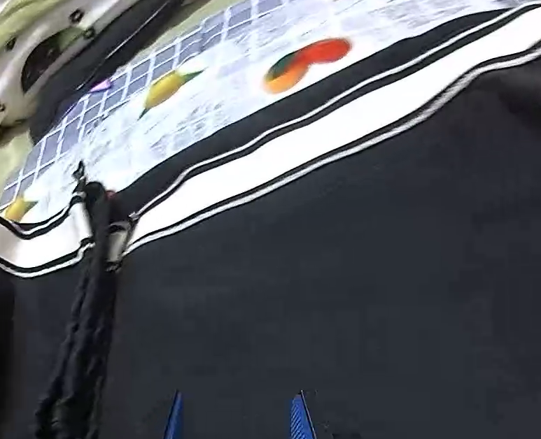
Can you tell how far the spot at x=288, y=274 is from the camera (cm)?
~21.7 centimeters.
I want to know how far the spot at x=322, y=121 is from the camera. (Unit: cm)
~27.9 centimeters.
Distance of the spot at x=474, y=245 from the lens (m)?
~0.179 meters.
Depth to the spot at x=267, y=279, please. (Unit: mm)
~222 millimeters.
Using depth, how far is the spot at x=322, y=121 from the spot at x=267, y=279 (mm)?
~117 millimeters.
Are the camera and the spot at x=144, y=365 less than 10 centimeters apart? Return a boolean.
False
